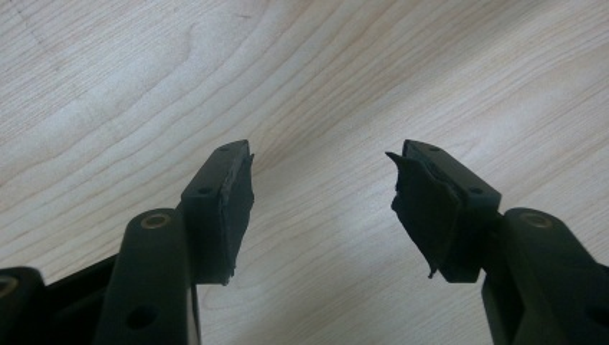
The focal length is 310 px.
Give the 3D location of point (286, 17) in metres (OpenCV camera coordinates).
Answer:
(-0.010, -0.082, 0.165)

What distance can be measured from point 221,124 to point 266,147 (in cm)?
2.7

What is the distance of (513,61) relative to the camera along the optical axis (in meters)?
0.171

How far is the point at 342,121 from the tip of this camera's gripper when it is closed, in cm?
6.8

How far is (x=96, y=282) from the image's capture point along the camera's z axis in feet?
0.228

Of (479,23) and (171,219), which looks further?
(479,23)

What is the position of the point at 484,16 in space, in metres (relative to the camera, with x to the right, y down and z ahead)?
(0.098, -0.085, 0.169)

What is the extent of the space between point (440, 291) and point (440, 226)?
113mm

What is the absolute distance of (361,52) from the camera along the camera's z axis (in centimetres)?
16.8

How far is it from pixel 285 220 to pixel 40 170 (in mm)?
133

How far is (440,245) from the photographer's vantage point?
0.276 ft

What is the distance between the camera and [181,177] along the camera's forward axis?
16.8cm

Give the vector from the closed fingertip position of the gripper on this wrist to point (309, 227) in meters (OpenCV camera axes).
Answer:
(-0.002, 0.035, 0.064)

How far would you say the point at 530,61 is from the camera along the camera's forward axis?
171 millimetres

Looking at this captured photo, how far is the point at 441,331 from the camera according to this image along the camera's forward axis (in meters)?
0.177

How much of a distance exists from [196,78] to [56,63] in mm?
73

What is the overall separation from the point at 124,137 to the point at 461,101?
0.184 meters

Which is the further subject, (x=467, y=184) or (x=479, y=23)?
(x=479, y=23)

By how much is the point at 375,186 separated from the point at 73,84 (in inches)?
6.68

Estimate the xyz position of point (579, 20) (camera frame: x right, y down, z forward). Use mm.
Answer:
(151, -84, 171)

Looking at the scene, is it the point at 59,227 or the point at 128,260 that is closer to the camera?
the point at 128,260

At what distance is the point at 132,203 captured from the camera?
0.167m

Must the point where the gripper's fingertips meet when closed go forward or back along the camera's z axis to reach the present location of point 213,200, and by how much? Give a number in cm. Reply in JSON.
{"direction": "back", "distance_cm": 3.1}

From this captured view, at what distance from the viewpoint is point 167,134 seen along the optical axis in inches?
6.55

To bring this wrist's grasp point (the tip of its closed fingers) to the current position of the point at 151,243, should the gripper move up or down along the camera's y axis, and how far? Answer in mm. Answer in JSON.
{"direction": "down", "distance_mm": 20}
